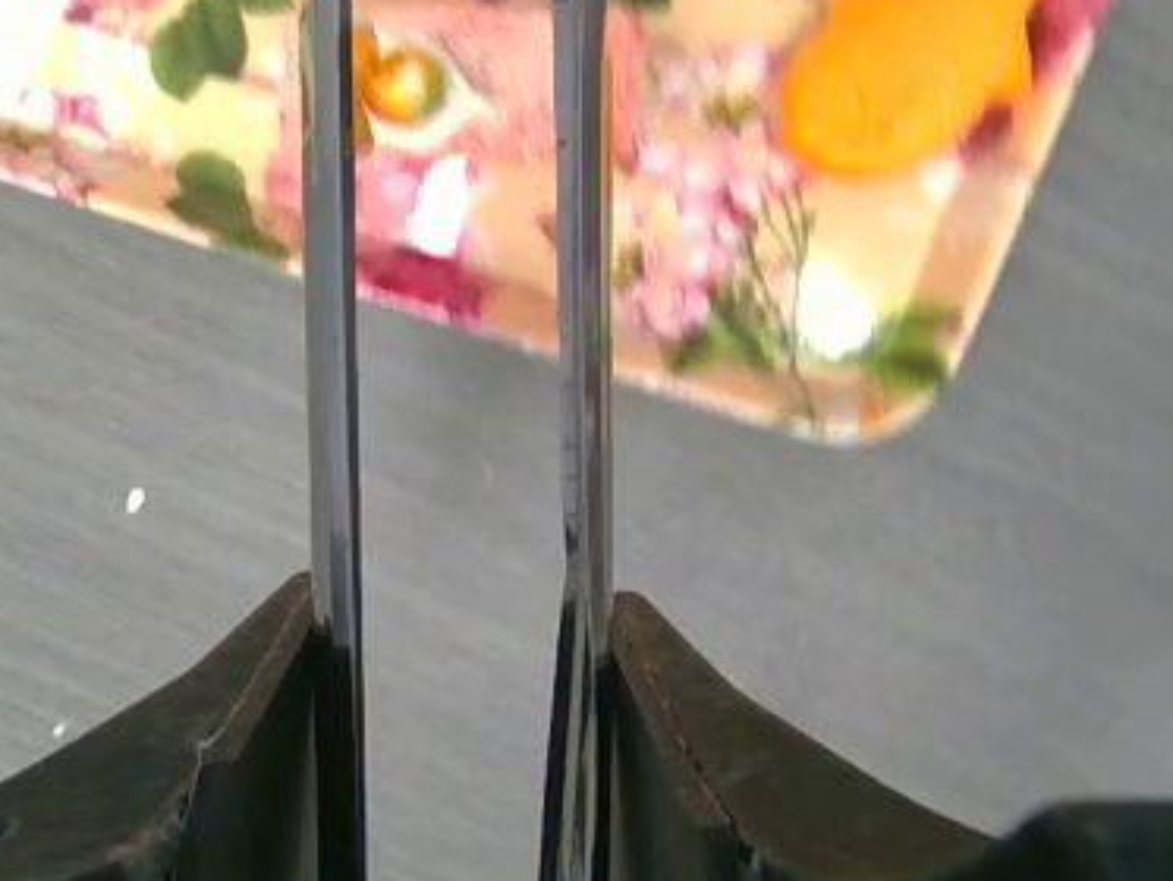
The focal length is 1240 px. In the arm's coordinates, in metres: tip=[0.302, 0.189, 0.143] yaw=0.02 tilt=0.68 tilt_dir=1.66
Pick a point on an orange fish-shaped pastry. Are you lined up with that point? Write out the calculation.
Orange fish-shaped pastry: pixel (910, 55)
Going straight down, the gripper lands at: (506, 431)
Offset right in the image ≈ 0.077 m
Offset up in the image ≈ 0.077 m
Image right, in the arm's axes = (cos(yaw), sin(yaw)) = (cos(0.02), sin(0.02)) = (1.000, 0.020)
Image up, in the arm's axes = (-sin(yaw), cos(yaw)) = (-0.020, 1.000)
Move = offset right × image right + offset up × image up = 0.077 × (1.000, 0.020) + 0.077 × (-0.020, 1.000) = (0.075, 0.079) m
Goal = tip + move = (0.302, 0.189) + (0.075, 0.079) = (0.377, 0.268) m
Length of the move = √(0.075² + 0.079²) = 0.109 m
Lined up (within 0.02 m)? 0.109 ≥ 0.02, so no
